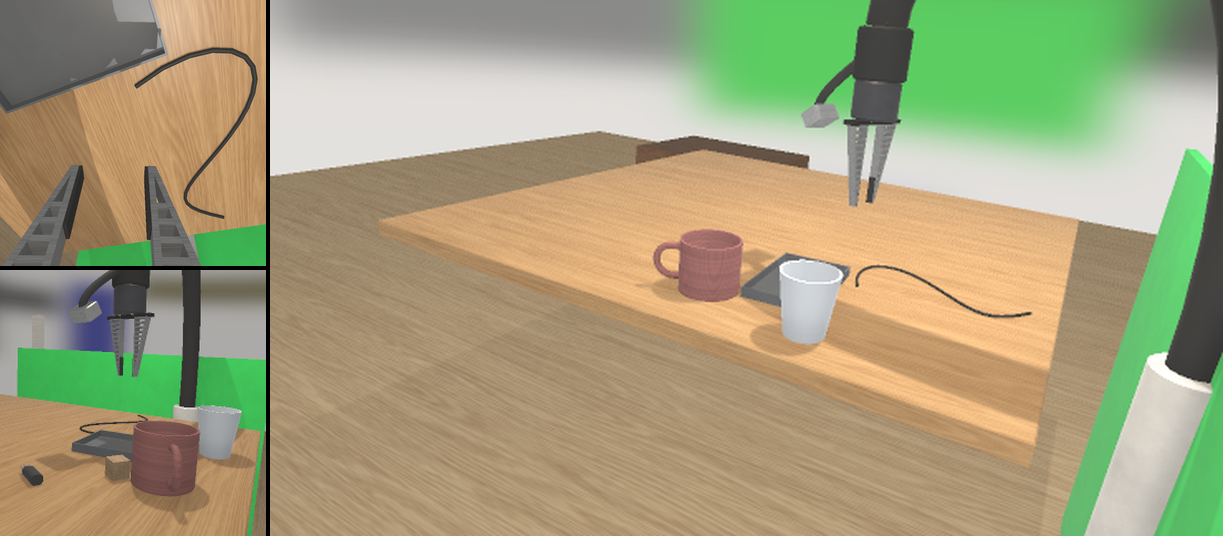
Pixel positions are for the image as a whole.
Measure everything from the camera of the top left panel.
Would you say point (1,104) is behind point (135,134), depth-wise, from the camera's view?
nope
More than 10 centimeters between the camera and the tray at (53,44)?
yep
Where along the depth axis is point (110,231), counting from the camera? Report lengths in centimeters.
The depth is 39.1 centimeters.
In three-dimensional space, how far apart are point (130,87) and the tray at (53,44)? Report lengths in centimeters.
I'd say 8.2 centimeters.
Need depth of point (117,180) from the camera. Report lengths in centimeters.
Roughly 32.3 centimeters from the viewpoint.
How far apart are point (110,231) and point (117,180) in real space, point to point? Report lengths in centimeters.
approx 12.0 centimeters
is point (74,148) closer than 53 centimeters to the camera
yep
